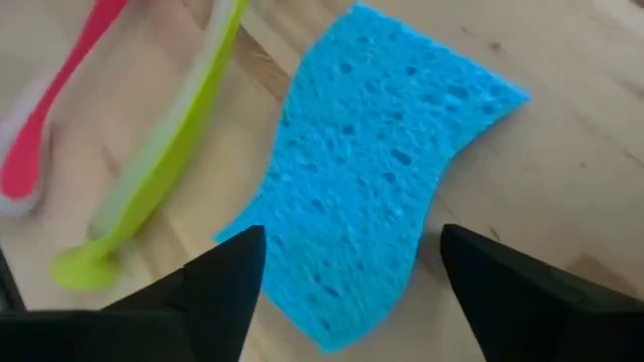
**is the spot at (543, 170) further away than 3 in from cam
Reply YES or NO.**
YES

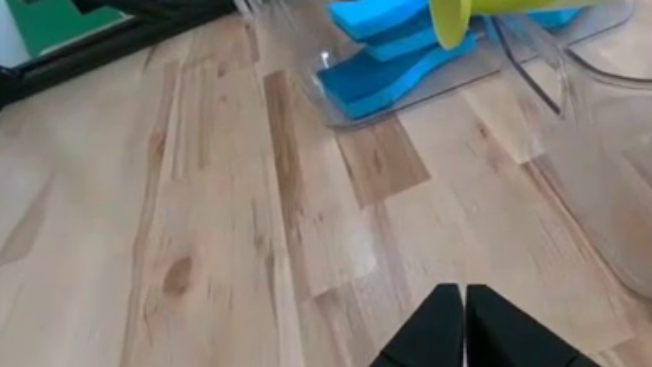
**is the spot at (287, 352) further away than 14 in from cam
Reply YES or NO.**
NO

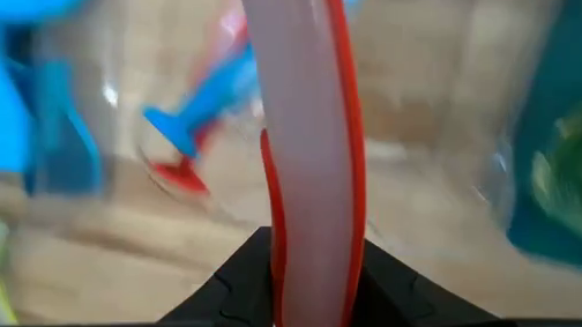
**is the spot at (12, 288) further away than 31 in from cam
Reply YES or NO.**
NO

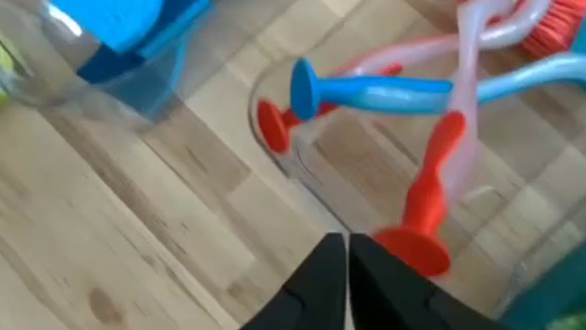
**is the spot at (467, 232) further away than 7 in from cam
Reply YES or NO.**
YES

